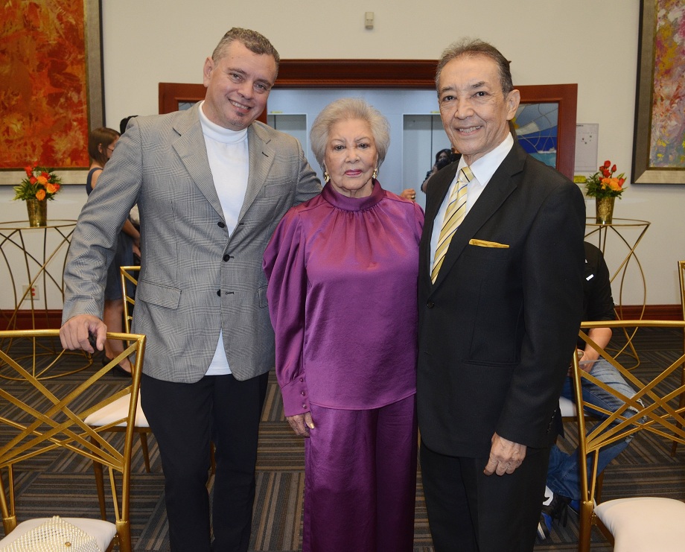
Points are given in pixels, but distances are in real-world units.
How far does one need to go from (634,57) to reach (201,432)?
534cm

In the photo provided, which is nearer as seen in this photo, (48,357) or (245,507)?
(245,507)

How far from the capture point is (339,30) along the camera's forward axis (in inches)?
207

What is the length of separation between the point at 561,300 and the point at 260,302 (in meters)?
0.87

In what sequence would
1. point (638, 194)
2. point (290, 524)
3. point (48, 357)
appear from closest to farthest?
1. point (290, 524)
2. point (48, 357)
3. point (638, 194)

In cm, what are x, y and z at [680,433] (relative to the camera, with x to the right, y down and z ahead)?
(100, 47, 177)

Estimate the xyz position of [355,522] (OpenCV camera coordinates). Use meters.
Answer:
(0.04, 0.70, 1.70)

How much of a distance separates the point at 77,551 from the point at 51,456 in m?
2.03

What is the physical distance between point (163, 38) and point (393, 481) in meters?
4.70

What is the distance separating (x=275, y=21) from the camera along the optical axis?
5.21 meters

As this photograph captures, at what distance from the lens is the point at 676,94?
5406mm

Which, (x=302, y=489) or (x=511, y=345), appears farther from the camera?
(x=302, y=489)

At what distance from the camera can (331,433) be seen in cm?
166

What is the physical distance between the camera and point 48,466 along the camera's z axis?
2.94m

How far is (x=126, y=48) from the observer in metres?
5.20

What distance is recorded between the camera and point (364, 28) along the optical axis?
525cm

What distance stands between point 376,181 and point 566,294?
29.2 inches

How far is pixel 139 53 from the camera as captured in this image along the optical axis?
521cm

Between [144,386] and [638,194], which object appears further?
[638,194]

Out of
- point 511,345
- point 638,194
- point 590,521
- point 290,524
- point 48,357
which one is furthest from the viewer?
point 638,194

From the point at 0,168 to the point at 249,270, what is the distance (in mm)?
4573

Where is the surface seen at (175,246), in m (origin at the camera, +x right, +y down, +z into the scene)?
(-0.47, -0.08, 1.68)

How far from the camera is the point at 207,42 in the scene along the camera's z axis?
5.22 meters
